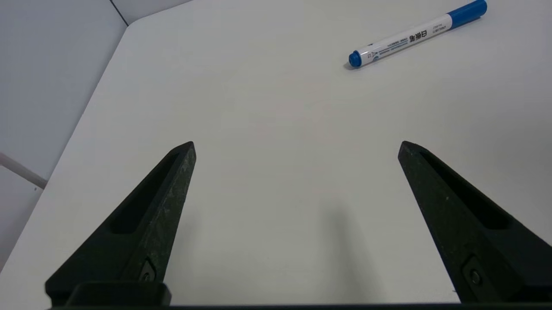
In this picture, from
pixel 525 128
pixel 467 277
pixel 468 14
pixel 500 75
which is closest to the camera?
pixel 467 277

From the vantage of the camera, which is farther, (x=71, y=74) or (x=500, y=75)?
(x=71, y=74)

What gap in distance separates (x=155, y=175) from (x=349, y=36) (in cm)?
29.3

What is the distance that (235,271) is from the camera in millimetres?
178

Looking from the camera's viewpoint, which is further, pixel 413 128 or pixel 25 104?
pixel 25 104

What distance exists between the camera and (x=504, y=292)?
0.218ft

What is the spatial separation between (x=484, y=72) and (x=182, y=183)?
258 mm

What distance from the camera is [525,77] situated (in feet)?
0.706

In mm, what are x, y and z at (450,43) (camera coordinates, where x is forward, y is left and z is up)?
(265, -169, 109)

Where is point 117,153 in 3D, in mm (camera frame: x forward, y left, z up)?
(292, 167, 4)

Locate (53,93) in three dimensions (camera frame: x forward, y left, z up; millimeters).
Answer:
(335, 270, 78)

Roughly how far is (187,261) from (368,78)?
8.74 inches

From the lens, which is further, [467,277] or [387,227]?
[387,227]

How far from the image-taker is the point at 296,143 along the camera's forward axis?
0.234 meters

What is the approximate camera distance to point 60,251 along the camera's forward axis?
227 mm

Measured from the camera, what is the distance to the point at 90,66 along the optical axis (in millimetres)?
417

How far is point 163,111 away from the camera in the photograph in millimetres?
320

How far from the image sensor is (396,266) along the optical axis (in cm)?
15.6

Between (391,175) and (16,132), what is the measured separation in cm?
35.3

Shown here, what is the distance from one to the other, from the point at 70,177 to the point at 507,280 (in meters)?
0.350

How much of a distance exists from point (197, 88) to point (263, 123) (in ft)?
0.390

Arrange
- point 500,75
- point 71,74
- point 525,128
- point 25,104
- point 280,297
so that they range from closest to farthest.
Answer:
point 280,297 < point 525,128 < point 500,75 < point 25,104 < point 71,74

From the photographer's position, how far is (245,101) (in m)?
0.290
